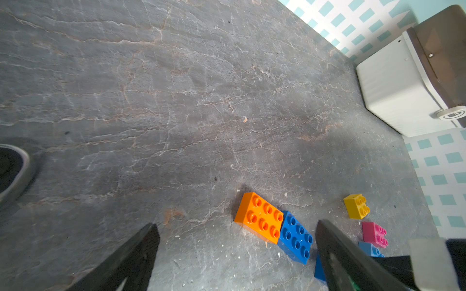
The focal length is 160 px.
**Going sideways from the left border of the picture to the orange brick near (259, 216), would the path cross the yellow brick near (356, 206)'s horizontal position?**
no

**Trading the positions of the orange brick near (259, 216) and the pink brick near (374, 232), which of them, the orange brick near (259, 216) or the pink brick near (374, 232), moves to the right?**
the orange brick

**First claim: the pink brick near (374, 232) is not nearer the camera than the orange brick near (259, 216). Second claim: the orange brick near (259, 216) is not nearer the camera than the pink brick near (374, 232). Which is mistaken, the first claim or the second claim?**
the second claim

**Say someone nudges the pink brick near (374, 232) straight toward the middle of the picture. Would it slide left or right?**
left

